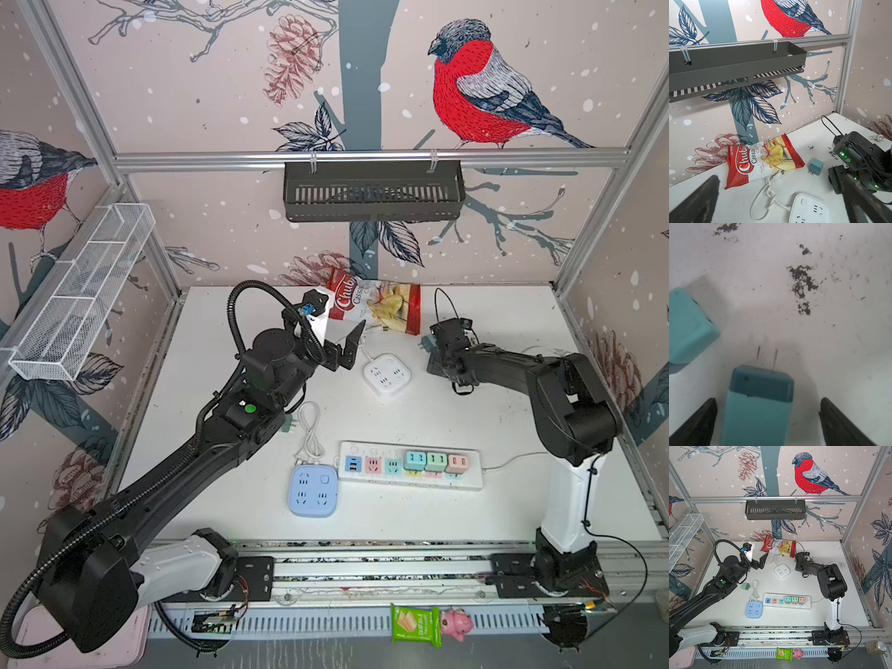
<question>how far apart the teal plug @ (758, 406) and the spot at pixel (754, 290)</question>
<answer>About 0.087 m.</answer>
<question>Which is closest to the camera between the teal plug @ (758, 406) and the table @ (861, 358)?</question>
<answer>Looks like the teal plug.</answer>
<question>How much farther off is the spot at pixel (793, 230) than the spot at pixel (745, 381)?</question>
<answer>Something like 0.052 m.</answer>
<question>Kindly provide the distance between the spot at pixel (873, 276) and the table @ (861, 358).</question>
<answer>0.075 m</answer>
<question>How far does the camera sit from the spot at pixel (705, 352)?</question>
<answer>Approximately 0.099 m.</answer>
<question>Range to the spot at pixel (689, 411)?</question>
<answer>Somewhere near 0.091 m.</answer>
